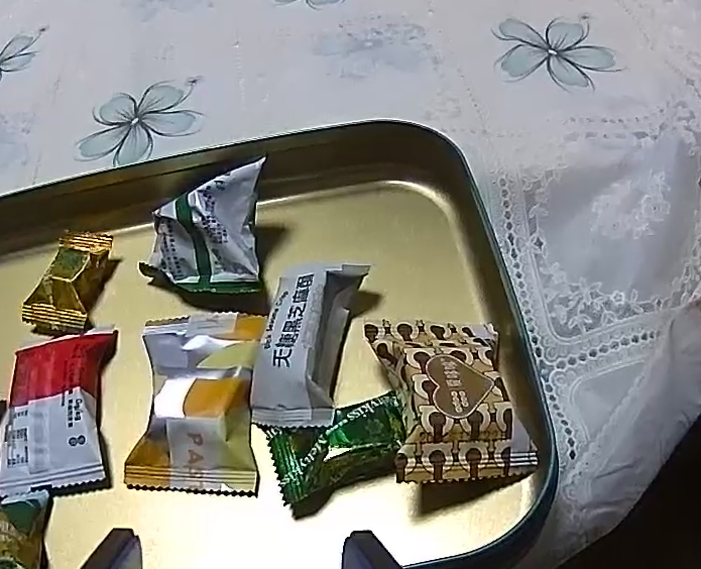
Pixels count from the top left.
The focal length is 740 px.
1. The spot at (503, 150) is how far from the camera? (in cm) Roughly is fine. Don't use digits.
thirty-seven centimetres
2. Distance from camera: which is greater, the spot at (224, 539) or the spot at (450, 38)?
the spot at (450, 38)
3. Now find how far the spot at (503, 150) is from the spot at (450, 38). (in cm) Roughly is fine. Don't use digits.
eleven centimetres
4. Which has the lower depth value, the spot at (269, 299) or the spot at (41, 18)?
the spot at (269, 299)
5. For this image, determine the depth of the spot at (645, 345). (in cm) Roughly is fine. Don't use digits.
thirty-one centimetres
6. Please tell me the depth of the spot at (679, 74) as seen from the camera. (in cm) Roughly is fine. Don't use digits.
thirty-eight centimetres
